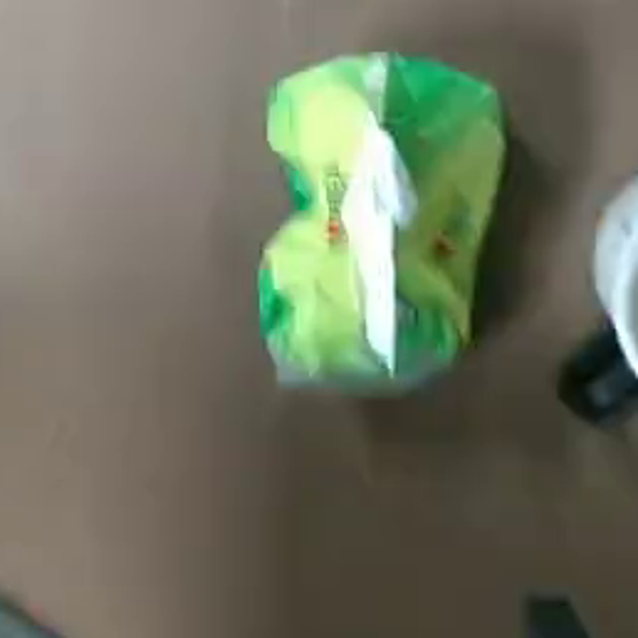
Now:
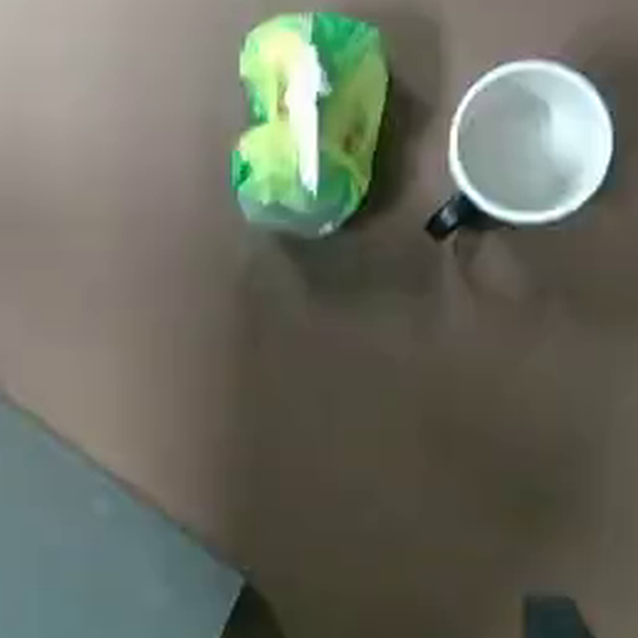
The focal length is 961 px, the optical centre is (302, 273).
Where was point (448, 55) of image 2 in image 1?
[597, 101]
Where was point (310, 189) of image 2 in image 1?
[382, 352]
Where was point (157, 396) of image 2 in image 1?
[166, 584]
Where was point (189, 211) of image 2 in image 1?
[201, 333]
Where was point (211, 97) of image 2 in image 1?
[225, 164]
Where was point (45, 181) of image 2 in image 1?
out of view
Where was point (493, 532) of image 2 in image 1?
out of view
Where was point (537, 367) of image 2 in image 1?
out of view
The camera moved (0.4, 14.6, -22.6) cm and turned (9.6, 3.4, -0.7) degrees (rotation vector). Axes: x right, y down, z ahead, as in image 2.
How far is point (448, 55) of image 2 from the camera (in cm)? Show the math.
Same point in image 1: (597, 101)
Lens distortion: small
Corrected for the turn = (597, 101) rotated by (-9.6, -3.4, 0.7) degrees = (533, 268)
Disparity in y = 268 - 55 = 213 px
Pixels from centre = 268 - 273 = -5 px
Depth = (focal length * move down - pixels from centre * move ahead) / disparity = (961 * 14.6 - (-5) * (-22.6)) / 213 = (14030.6 - 113) / 213 = 13917.6 / 213 = 65.3 cm
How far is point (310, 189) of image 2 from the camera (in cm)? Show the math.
Same point in image 1: (382, 352)
Lens distortion: small
Corrected for the turn = (382, 352) rotated by (-9.6, -3.4, 0.7) degrees = (324, 518)
Disparity in y = 518 - 189 = 329 px
Pixels from centre = 518 - 273 = 245 px
Depth = (focal length * move down - pixels from centre * move ahead) / disparity = (961 * 14.6 - 245 * (-22.6)) / 329 = (14030.6 - (-5537)) / 329 = 19567.6 / 329 = 59.5 cm
